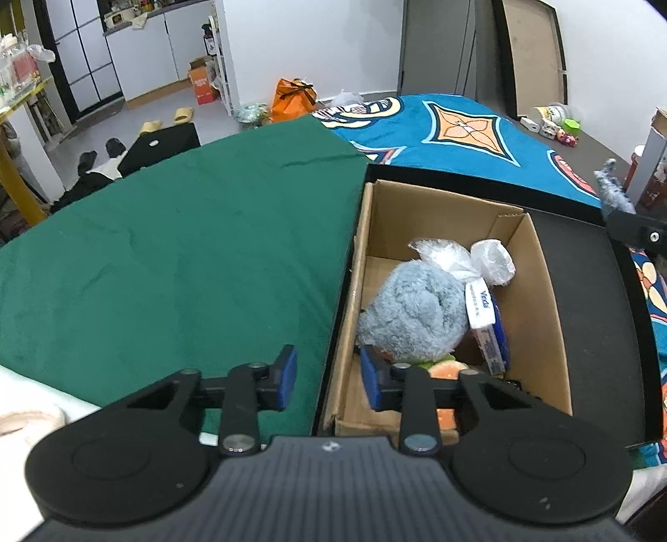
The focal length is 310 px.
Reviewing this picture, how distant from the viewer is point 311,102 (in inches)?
49.39

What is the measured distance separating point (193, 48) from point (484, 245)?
2636 millimetres

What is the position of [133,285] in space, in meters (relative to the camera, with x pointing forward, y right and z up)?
(0.347, -0.256, -0.011)

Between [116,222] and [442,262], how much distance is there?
19.11 inches

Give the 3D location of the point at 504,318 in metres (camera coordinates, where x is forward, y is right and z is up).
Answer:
(0.267, 0.171, -0.040)

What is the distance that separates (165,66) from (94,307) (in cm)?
249.8

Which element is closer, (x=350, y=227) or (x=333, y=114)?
(x=350, y=227)

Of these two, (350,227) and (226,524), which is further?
(350,227)

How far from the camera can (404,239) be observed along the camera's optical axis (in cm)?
30.3

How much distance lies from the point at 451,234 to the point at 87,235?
21.54 inches

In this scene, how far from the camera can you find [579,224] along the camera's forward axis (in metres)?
0.37

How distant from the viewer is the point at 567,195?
16.33 inches

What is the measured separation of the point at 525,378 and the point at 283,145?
1.635 feet

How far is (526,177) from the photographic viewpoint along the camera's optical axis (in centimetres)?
44.6

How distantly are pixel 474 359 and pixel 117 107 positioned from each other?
3.14m

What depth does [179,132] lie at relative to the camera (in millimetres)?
1053

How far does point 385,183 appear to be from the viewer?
10.28 inches

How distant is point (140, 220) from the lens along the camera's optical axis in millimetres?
419

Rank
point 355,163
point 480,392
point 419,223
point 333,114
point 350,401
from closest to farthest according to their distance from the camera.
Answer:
point 480,392
point 350,401
point 419,223
point 355,163
point 333,114

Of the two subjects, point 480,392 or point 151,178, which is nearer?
point 480,392

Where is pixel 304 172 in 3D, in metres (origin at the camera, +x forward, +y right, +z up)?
(0.457, -0.037, 0.161)

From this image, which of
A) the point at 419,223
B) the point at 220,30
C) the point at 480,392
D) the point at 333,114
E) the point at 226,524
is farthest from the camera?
the point at 220,30

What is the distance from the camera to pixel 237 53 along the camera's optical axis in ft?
3.63
